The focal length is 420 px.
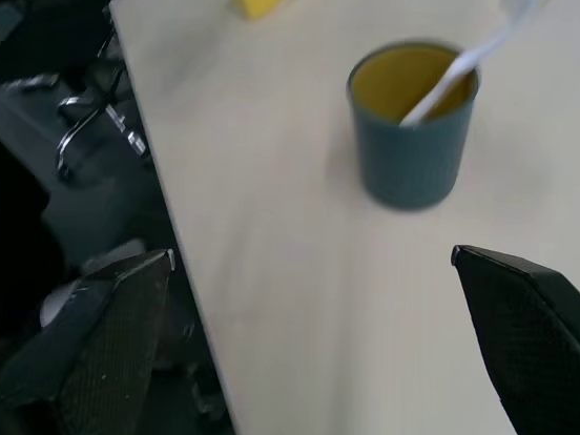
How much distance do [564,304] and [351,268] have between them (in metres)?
0.225

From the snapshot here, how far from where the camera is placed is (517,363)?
75mm

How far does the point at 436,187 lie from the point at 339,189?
0.077 metres

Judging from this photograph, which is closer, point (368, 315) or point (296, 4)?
point (368, 315)

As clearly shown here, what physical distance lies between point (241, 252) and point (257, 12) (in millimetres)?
317

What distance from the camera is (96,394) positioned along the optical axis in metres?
0.063

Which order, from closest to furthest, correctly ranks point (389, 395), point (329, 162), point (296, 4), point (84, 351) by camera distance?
point (84, 351), point (389, 395), point (329, 162), point (296, 4)

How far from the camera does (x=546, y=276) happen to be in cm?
7.3

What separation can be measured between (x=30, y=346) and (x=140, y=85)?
0.467 meters

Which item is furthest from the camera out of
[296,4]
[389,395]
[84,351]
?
[296,4]

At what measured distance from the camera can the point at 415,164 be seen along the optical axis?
26.6 cm

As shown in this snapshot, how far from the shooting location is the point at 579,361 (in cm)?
5.9

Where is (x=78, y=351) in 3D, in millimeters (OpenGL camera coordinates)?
(-31, -19, -60)

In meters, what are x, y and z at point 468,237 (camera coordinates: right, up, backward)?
(0.122, -0.014, -0.281)

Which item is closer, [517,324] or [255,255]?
[517,324]

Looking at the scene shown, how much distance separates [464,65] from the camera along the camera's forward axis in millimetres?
241

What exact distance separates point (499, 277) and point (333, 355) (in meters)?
0.193

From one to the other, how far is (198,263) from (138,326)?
0.820 ft

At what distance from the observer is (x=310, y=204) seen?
1.087ft

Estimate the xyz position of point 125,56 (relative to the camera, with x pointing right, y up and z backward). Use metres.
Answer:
(-0.204, 0.200, -0.520)

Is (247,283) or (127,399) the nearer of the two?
(127,399)

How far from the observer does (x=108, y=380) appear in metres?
0.067

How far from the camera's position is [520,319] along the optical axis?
0.074 metres
